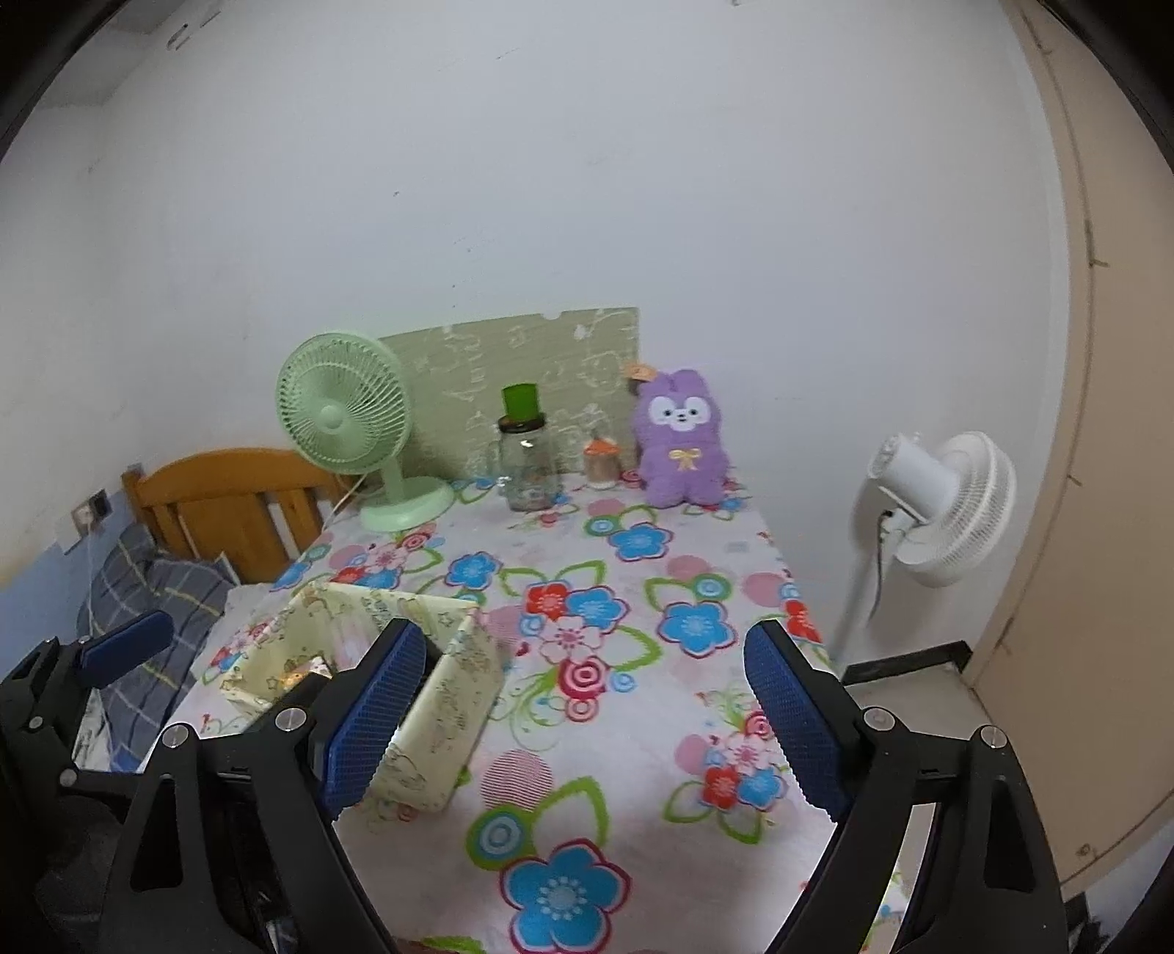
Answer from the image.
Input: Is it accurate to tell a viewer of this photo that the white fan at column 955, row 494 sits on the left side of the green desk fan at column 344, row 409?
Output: no
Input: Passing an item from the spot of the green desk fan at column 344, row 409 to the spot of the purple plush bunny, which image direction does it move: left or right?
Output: right
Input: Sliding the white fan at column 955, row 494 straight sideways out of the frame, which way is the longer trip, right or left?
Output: left
